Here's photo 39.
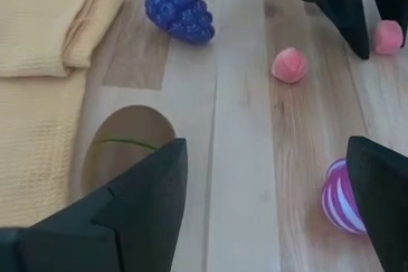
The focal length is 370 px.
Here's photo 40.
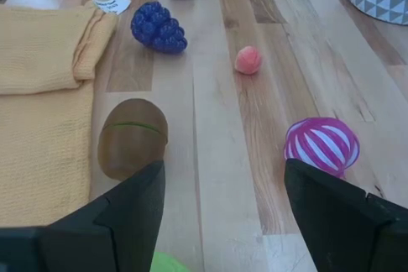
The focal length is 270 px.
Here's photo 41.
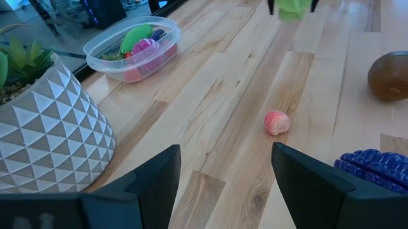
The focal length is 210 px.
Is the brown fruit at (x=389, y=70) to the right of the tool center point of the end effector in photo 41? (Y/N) Y.
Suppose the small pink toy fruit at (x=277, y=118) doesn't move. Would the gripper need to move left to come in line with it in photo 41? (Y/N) N.
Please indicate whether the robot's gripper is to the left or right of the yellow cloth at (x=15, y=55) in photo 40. Right.
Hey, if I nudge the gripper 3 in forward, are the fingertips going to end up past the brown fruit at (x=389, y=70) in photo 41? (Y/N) N.
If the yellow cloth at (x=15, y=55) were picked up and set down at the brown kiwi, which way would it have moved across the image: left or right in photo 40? Right.
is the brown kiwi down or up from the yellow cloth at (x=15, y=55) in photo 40 Down.
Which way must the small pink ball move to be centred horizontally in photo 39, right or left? Left.
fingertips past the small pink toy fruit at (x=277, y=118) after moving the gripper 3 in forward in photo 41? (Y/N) N.
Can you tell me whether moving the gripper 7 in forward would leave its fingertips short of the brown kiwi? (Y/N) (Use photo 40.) N.
